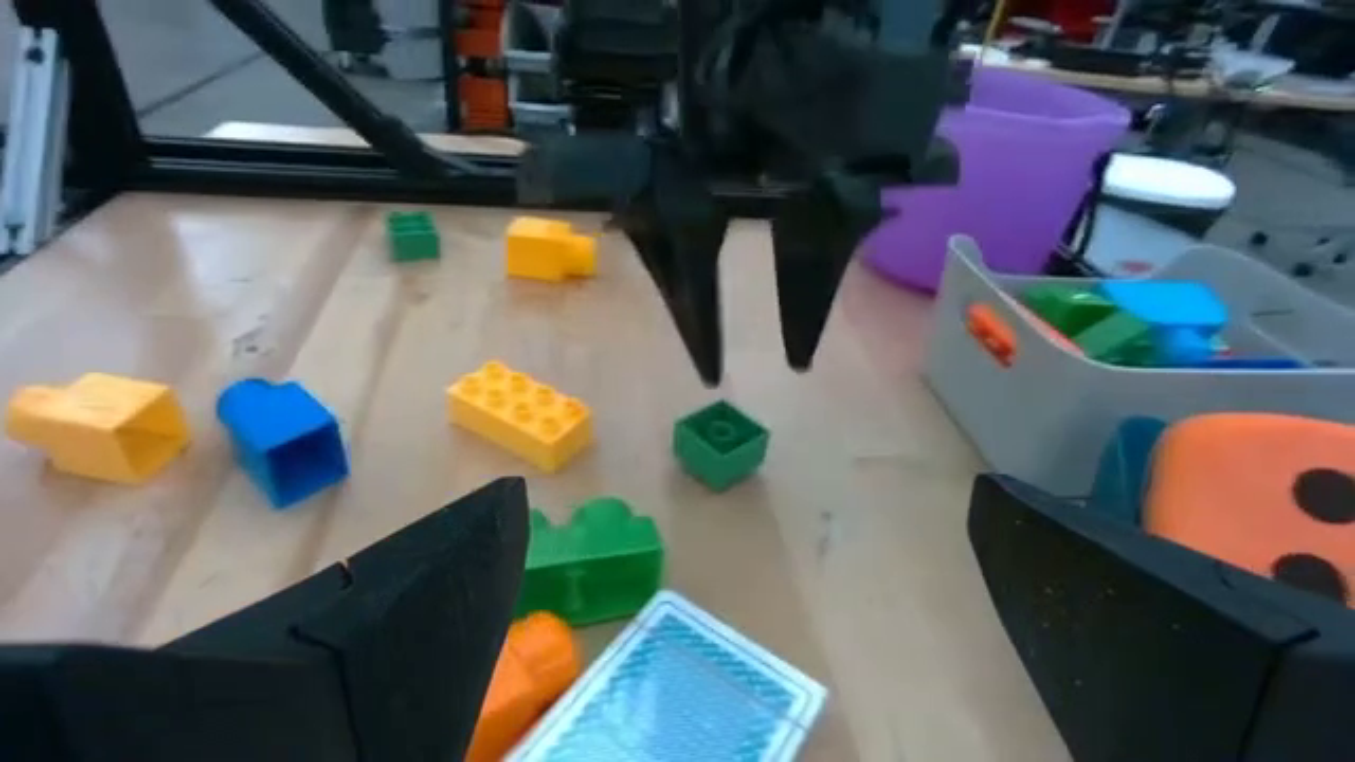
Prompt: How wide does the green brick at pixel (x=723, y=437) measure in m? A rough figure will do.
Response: 0.04m wide.

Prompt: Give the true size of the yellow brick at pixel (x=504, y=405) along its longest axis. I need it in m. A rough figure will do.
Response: 0.07m or so.

